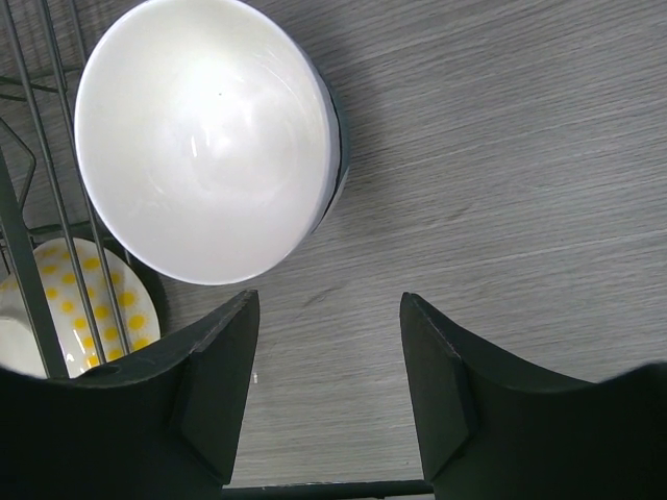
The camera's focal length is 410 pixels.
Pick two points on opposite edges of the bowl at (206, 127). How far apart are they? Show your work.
Real size ≈ 11.5 cm
Edge pixels: (102, 37), (303, 238)
Size in pixels = √((303 - 102)² + (238 - 37)²) = 284 px
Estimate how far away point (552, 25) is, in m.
0.21
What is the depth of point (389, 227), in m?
0.25
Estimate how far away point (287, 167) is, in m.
0.22
